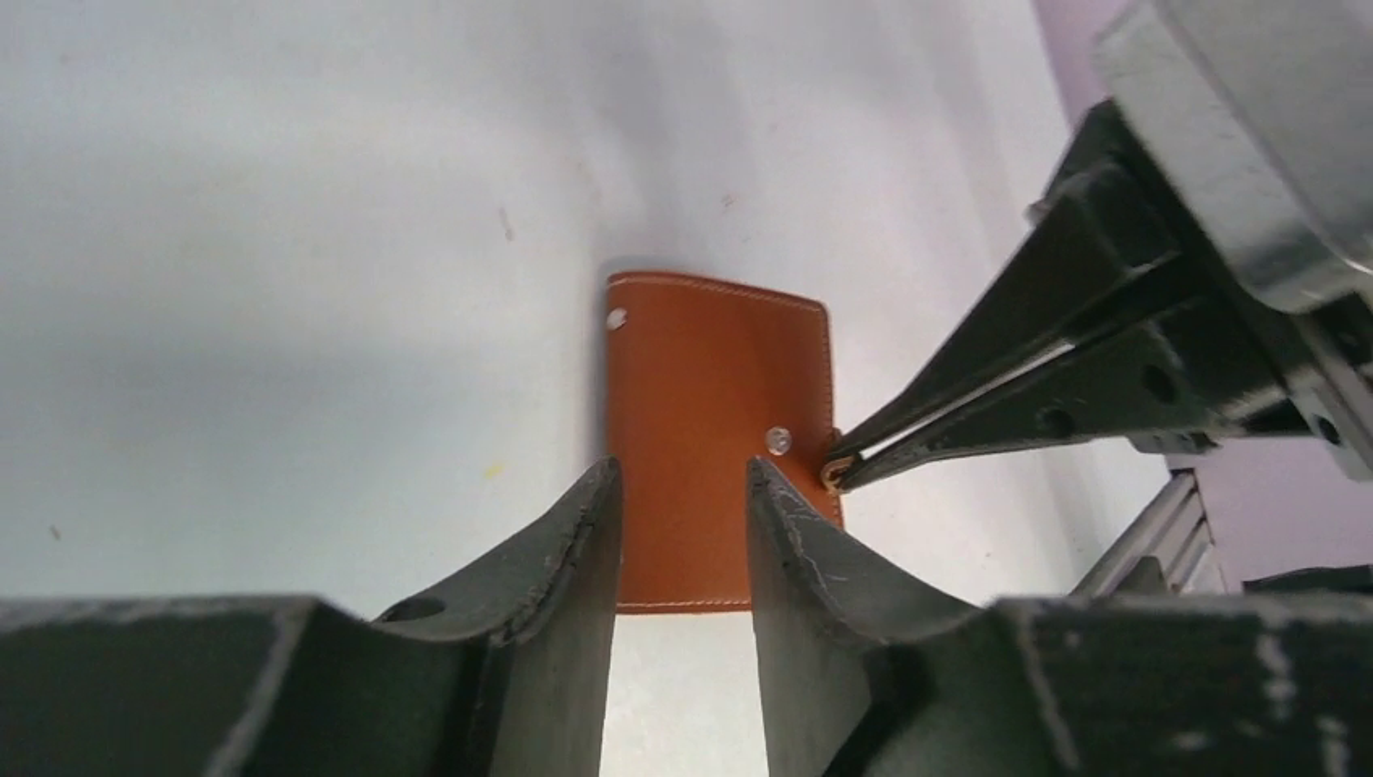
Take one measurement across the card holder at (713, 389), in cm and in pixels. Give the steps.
Physical size: about 10.2 cm
Opposite edges: (710, 279), (733, 610)
Apparent size = sqrt((733 - 710)^2 + (610 - 279)^2) = 332 px
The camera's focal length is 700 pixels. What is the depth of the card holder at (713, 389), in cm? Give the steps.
Distance = focal length * physical size / apparent size = 700 * 10.2 / 332 = 21.5 cm
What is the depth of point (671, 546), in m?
0.197
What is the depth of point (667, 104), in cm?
27.1
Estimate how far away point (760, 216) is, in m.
0.296
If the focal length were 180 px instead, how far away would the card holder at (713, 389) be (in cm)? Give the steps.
Distance = focal length * physical size / apparent size = 180 * 10.2 / 332 = 5.5 cm
